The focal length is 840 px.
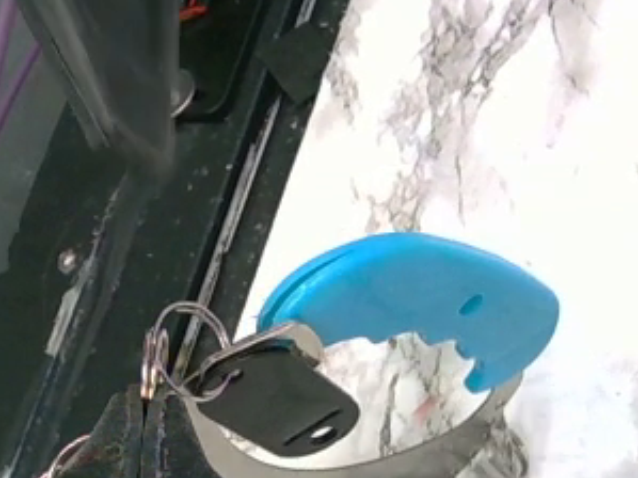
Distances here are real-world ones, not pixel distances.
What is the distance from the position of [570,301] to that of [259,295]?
4.97 inches

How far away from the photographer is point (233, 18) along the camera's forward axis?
44.1cm

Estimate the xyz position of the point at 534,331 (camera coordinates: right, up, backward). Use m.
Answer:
(0.051, -0.023, -0.211)

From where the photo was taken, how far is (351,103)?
394 mm

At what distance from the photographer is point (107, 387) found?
378 millimetres

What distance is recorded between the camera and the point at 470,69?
376mm

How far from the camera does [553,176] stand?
1.116ft

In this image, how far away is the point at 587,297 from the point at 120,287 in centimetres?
20.9

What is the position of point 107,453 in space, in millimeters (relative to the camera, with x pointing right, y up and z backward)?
(-28, -29, -109)

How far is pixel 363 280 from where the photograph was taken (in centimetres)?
16.3

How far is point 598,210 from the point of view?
0.327m

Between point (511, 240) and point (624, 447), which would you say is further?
point (511, 240)

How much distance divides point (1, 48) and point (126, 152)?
0.455 m

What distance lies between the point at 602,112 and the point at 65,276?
0.833 ft

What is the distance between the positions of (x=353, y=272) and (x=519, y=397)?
166mm

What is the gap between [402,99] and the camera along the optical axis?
384mm

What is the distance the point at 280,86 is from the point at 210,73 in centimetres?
3.8

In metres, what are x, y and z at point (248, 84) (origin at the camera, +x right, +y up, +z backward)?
(-0.036, 0.077, -0.425)

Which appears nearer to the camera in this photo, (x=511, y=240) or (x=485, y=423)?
(x=485, y=423)

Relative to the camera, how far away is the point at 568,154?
341 mm
